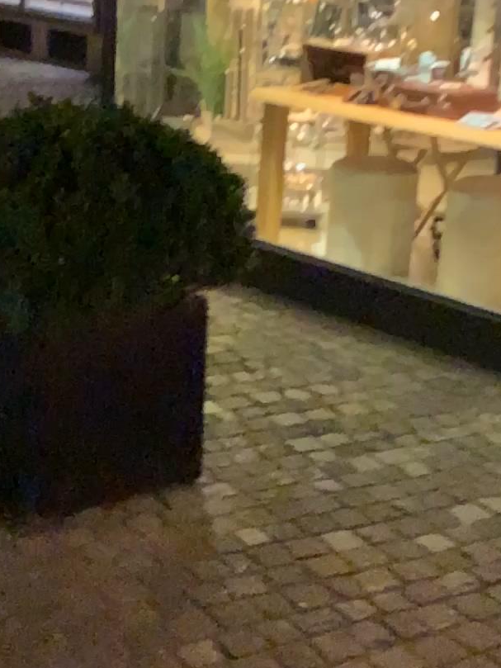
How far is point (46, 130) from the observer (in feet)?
10.2

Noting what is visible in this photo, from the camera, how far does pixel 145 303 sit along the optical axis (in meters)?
3.11

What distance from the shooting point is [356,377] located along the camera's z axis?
14.4 ft

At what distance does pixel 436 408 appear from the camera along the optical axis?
414 centimetres

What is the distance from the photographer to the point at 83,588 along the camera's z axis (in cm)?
292

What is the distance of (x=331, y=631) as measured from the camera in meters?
2.78

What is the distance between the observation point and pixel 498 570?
3.06m

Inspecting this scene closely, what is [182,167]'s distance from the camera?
10.3ft

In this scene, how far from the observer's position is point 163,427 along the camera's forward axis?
3419mm
